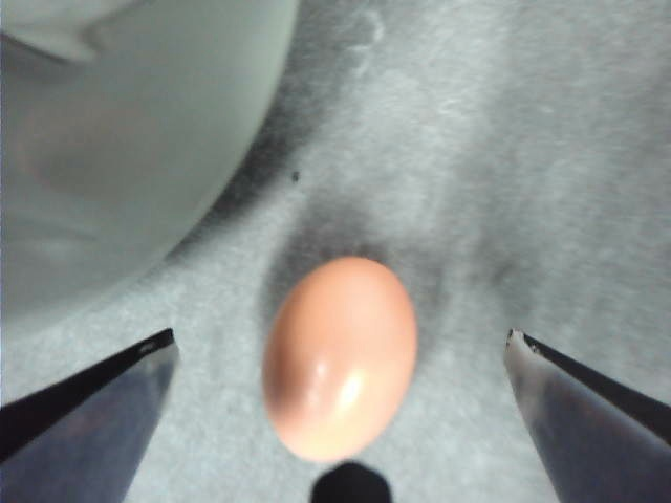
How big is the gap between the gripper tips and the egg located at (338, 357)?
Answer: Distance is 0.9 cm.
